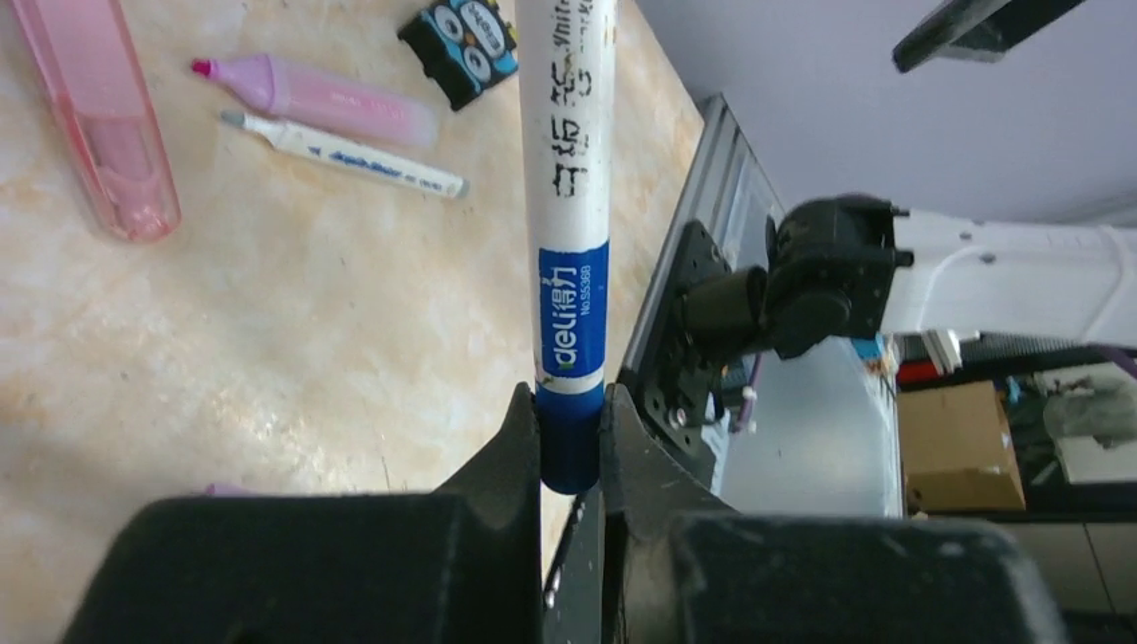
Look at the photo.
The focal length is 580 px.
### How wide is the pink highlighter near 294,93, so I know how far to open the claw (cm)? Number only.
2.3

